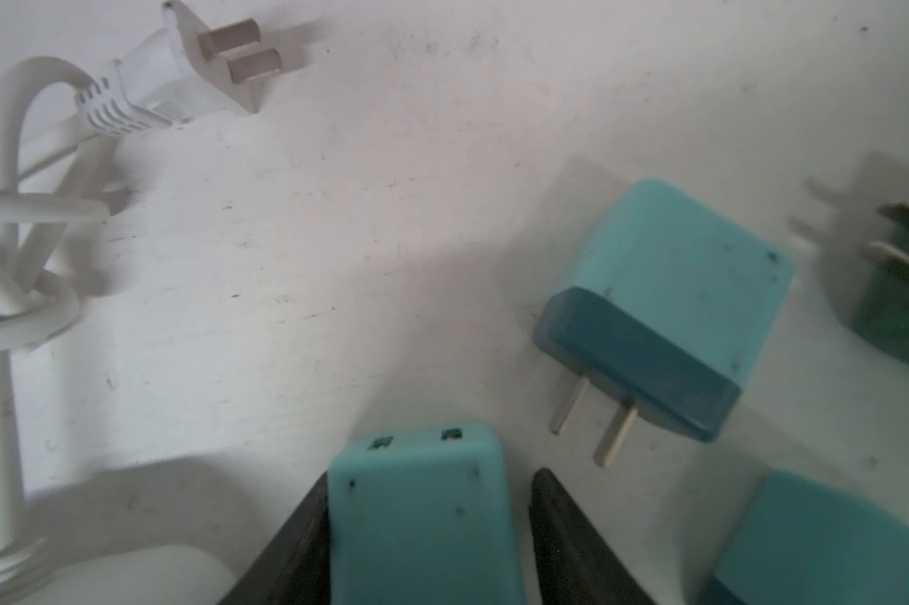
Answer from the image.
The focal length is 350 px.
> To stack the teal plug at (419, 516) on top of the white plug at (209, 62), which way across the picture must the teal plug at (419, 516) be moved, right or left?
left
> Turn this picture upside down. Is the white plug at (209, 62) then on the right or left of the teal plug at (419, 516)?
right
